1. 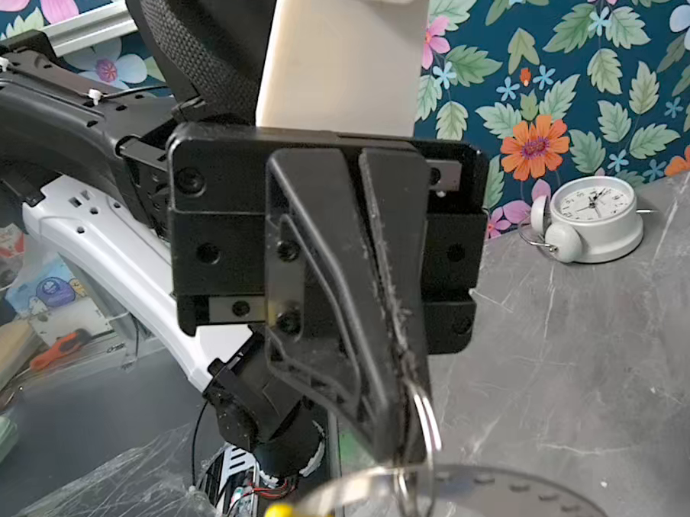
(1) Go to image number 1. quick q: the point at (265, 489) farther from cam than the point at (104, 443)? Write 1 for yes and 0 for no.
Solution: 0
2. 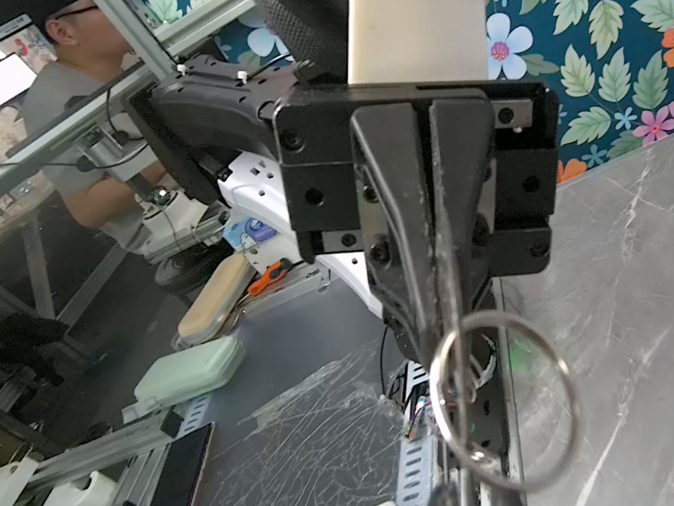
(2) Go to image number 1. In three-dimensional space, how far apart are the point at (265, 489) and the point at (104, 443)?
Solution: 25.9 cm
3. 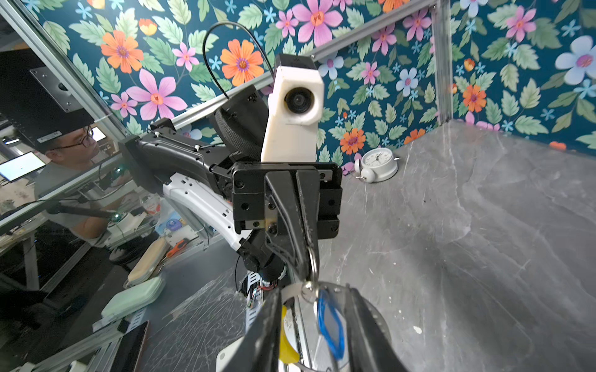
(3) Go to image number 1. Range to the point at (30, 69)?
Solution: 36.3 cm
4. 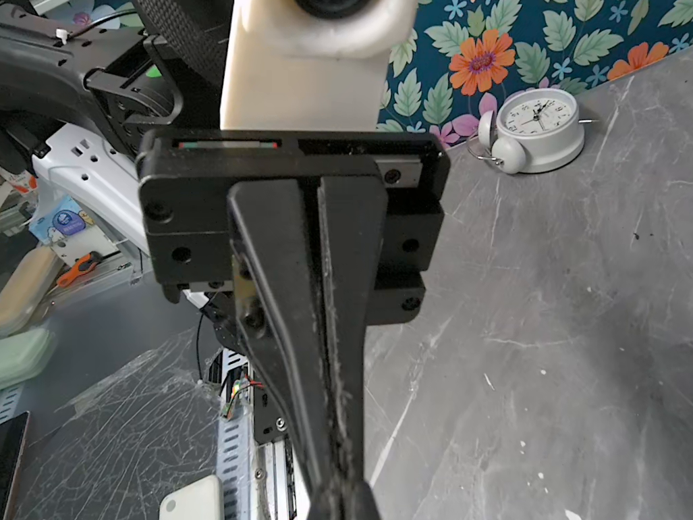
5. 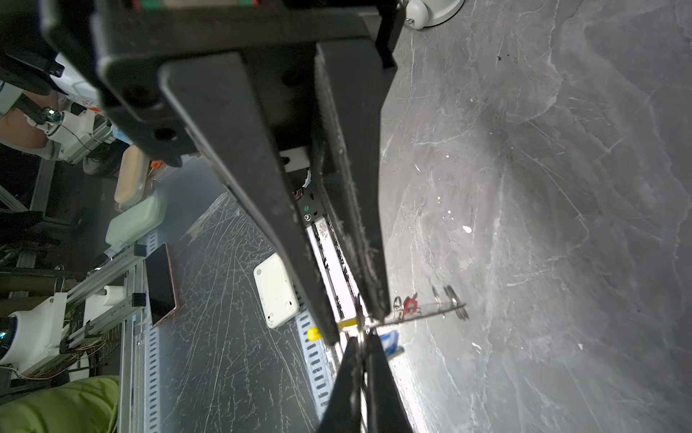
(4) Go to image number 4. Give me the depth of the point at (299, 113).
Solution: 14.6 cm
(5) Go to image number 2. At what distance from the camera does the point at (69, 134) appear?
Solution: 82.9 cm
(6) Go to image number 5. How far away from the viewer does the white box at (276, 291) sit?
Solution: 41.8 cm
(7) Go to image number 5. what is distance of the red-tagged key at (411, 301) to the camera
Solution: 36.6 cm
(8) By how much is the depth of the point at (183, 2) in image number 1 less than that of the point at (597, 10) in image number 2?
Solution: 36.7 cm
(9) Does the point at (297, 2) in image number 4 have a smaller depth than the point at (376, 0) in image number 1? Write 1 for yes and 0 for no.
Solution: 1
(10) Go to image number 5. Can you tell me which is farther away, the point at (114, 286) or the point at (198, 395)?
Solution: the point at (114, 286)
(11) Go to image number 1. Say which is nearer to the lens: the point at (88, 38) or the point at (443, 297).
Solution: the point at (443, 297)
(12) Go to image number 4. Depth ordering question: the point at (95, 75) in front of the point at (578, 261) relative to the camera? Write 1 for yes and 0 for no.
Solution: 1
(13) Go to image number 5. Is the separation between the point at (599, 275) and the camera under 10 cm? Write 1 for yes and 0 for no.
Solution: 0
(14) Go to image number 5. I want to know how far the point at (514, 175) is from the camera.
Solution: 36.3 cm
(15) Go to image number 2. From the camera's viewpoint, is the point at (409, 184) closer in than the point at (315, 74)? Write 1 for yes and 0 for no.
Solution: 1
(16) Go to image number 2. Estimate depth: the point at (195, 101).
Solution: 39.2 cm
